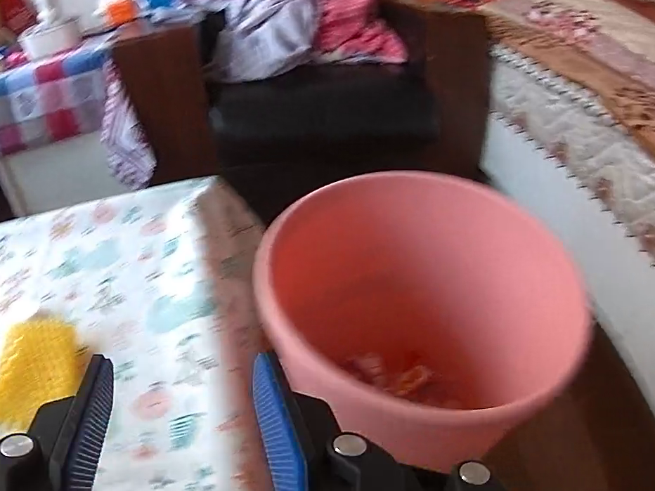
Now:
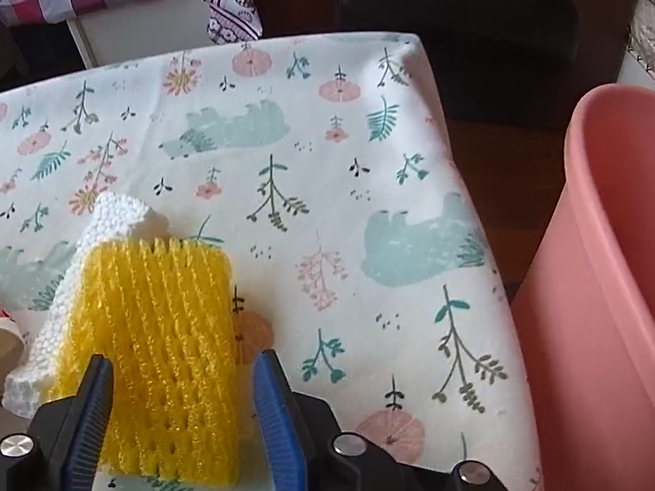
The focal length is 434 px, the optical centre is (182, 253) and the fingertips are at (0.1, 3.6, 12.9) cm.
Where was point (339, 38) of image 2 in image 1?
[158, 190]
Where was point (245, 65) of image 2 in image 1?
[99, 216]
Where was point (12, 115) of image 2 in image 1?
out of view
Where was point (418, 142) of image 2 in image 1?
[193, 252]
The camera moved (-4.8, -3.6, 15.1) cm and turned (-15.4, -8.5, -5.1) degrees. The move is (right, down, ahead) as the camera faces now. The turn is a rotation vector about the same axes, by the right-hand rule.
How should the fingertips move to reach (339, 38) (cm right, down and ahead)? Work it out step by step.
In image 1: (158, 190)
Lens distortion: too large to triangulate
Estimated depth: about 23.0 cm
Right of the camera: about 9.7 cm
Down from the camera: about -13.2 cm
From the fingertips = (right, down, depth) - fingertips = (9.7, -13.2, 23.0) - (0.1, 3.6, 12.9) = (9.6, -16.8, 10.1) cm
Between the fingers? no
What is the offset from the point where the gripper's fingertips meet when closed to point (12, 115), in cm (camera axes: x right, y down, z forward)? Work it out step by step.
In image 1: out of view, so can't triangulate
Estimated depth: about 27.7 cm
Right of the camera: about -11.9 cm
Down from the camera: about -9.7 cm
From the fingertips = (right, down, depth) - fingertips = (-11.9, -9.7, 27.7) - (0.1, 3.6, 12.9) = (-12.0, -13.3, 14.8) cm
Between the fingers? no
